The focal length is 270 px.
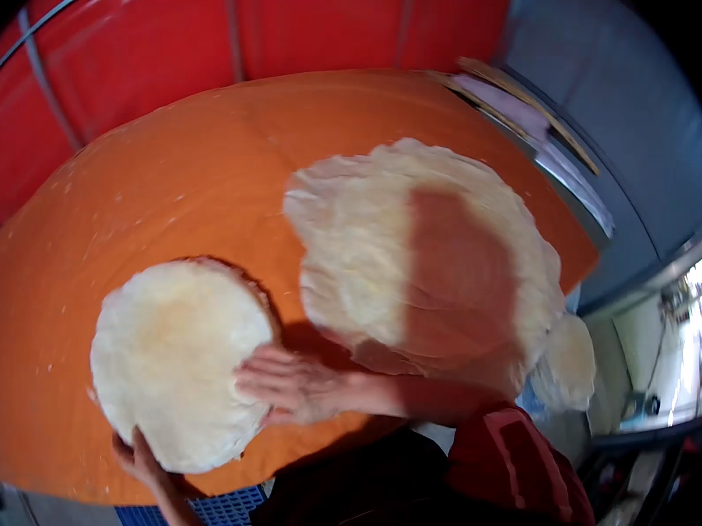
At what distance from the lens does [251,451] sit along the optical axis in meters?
0.32

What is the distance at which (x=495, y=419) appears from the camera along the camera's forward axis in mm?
224

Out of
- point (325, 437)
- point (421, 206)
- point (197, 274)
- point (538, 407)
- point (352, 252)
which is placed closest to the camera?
point (325, 437)

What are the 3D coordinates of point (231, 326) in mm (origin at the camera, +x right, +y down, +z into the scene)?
(-184, 98, 381)

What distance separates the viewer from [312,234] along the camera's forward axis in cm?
52.4

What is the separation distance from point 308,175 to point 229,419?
53.3cm

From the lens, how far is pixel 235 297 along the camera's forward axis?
40.5 cm

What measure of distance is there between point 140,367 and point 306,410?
30.2 centimetres

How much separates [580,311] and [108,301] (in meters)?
3.47

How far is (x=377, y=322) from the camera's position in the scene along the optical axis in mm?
452

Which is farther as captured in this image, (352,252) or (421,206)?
(421,206)

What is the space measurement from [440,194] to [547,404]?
95.7 centimetres

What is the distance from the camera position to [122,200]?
52.9cm

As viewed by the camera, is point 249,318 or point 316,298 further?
point 316,298

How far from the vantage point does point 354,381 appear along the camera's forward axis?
308mm

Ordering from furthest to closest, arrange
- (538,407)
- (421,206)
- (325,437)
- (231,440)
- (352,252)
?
1. (538,407)
2. (421,206)
3. (352,252)
4. (325,437)
5. (231,440)

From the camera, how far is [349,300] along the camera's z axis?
18.40 inches

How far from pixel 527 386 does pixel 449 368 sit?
81.5cm

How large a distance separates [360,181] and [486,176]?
1.328 feet

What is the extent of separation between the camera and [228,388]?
0.33 m

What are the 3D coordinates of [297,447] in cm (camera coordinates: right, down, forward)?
(-7.7, 27.8, 33.1)

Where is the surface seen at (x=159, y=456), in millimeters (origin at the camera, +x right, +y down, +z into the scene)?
(-290, 294, 252)
